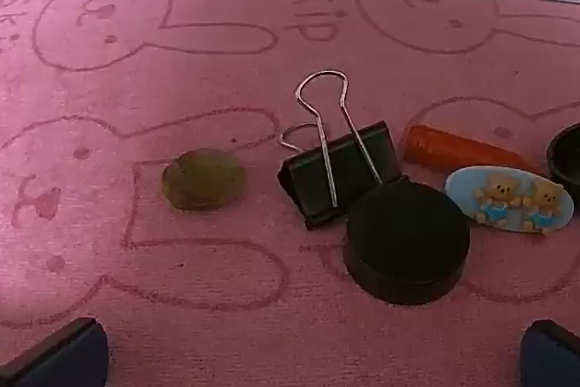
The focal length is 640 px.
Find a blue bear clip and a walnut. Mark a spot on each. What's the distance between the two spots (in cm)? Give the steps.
Blue bear clip: pixel (510, 200), depth ≈ 17.6 cm
Walnut: pixel (202, 178), depth ≈ 17.7 cm
Difference in the image plane ≈ 8.7 cm
Depth difference = 17.7 - 17.6 = 0.1 cm
Distance = √(difference in the image plane² + depth difference²) = √(8.7² + 0.1²) = 8.7 cm
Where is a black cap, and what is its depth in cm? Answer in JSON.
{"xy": [407, 243], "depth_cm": 16.6}
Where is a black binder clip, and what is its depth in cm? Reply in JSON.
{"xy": [343, 170], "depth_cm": 18.2}
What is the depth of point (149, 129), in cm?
21.0
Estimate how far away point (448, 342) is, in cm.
15.8
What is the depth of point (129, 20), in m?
0.255
